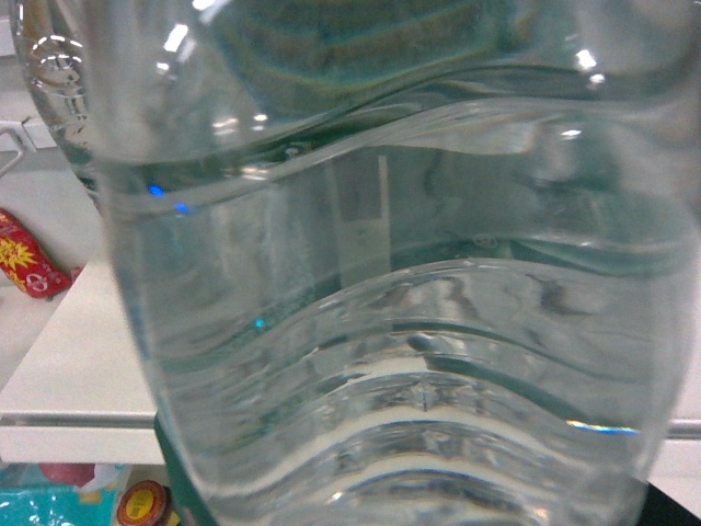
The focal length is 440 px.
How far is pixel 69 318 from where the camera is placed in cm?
32.1

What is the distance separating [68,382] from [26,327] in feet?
1.566

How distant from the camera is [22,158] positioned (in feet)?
1.762

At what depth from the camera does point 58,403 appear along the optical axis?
10.68 inches

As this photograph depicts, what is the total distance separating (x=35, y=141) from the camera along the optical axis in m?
0.489

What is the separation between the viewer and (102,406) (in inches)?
10.50

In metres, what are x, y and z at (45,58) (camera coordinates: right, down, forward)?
(-0.147, -0.102, 0.204)

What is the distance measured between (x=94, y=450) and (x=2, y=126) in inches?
15.93

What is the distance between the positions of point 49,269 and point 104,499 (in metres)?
0.391

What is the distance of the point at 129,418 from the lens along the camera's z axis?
0.262 metres

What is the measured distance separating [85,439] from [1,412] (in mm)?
57

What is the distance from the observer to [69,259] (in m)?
0.669

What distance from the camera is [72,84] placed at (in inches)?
8.26

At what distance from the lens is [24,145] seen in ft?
1.599

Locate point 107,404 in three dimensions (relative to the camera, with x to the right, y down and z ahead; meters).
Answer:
(-0.154, 0.080, 0.267)

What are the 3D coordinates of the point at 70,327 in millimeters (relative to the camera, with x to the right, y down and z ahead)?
(-209, 38, 315)
